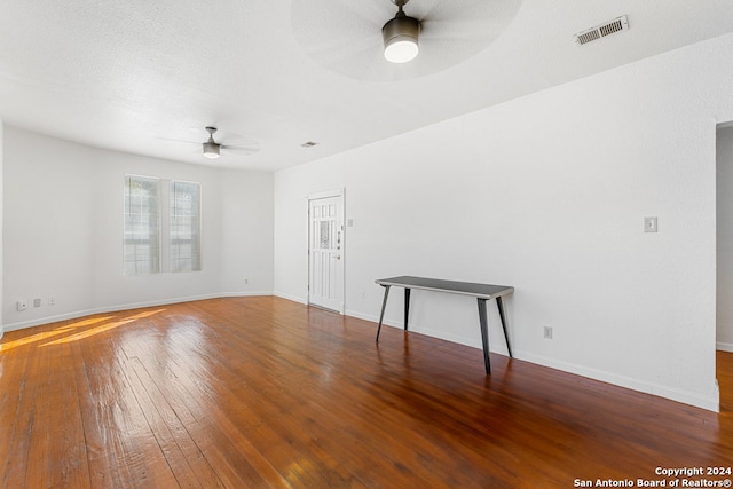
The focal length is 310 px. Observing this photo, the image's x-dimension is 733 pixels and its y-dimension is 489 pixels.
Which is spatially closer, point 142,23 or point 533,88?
point 142,23

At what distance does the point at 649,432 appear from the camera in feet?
6.74

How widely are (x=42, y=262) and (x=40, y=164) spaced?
1.43 metres

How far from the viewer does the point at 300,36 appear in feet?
6.70

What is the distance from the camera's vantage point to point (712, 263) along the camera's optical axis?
2.31m

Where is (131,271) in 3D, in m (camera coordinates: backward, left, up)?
(-5.54, 4.22, -0.49)

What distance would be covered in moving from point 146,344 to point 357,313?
111 inches

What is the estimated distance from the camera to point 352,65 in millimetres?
2254

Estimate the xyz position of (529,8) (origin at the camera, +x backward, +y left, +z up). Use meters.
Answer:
(-1.95, -1.03, 1.49)

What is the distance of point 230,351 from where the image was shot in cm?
353

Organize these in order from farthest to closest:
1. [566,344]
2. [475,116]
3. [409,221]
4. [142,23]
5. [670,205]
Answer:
[409,221] > [475,116] > [566,344] > [670,205] > [142,23]

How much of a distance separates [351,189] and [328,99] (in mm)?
1944

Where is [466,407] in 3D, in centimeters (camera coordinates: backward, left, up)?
(-237, -77, -124)

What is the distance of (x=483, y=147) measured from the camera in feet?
11.5

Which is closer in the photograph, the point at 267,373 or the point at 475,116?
the point at 267,373

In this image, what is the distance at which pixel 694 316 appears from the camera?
237cm

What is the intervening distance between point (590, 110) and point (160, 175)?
6.63 metres

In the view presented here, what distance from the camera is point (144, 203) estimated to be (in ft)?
18.6

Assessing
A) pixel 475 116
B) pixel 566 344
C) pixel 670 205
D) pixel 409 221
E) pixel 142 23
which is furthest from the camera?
pixel 409 221

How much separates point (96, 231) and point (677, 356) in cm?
750

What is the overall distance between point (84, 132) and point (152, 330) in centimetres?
291

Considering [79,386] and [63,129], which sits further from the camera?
[63,129]

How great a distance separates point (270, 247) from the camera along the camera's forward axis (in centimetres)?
696
